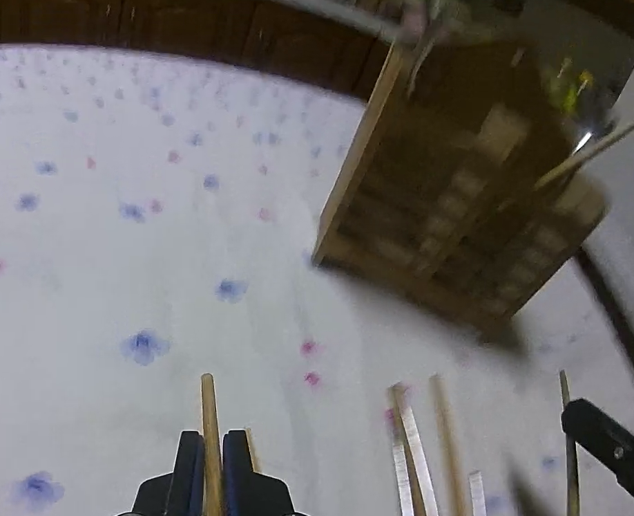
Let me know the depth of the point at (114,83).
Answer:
14.0 inches
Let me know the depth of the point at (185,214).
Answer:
9.8 inches
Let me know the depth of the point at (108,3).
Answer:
35.5 inches
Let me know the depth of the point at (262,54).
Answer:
44.7 inches
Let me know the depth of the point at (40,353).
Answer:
5.8 inches
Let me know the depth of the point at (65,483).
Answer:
4.6 inches
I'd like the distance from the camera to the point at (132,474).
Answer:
5.2 inches
